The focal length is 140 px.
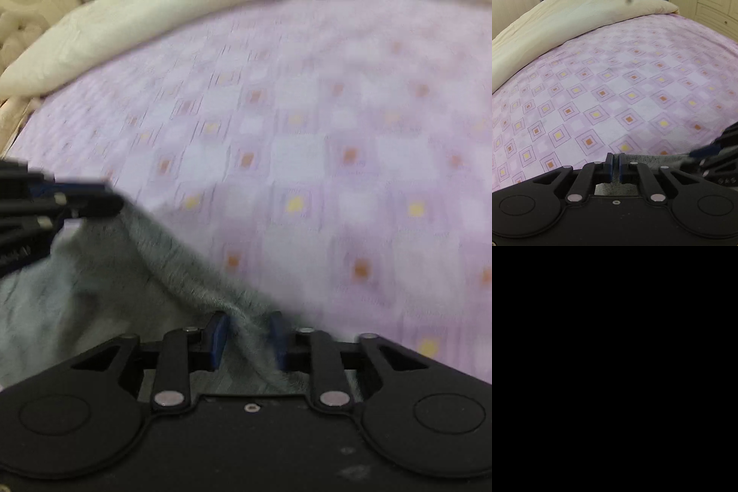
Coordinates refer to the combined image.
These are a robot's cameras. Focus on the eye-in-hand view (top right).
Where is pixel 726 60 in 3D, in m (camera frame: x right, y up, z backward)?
(0.376, 0.214, -0.327)

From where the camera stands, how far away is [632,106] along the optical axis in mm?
261

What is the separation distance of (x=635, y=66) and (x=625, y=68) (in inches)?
0.99

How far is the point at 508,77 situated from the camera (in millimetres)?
380

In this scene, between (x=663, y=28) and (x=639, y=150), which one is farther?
(x=663, y=28)

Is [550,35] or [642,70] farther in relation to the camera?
[550,35]

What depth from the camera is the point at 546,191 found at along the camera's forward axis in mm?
61

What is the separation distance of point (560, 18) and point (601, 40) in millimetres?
229

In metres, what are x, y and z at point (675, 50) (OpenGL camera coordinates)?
(0.179, 0.218, -0.351)

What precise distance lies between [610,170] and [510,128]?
0.291 m

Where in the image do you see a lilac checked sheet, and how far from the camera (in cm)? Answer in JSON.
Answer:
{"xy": [616, 91], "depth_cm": 28.6}

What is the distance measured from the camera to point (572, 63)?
1.196ft

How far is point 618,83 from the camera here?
29.7 centimetres

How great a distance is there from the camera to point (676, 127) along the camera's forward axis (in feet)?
0.742

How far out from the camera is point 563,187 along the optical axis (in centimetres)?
7.5

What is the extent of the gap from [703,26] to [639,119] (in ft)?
2.293

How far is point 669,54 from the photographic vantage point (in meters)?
0.341

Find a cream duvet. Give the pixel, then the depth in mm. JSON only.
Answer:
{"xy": [530, 37], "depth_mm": 382}

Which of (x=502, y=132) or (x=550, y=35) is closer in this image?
(x=502, y=132)
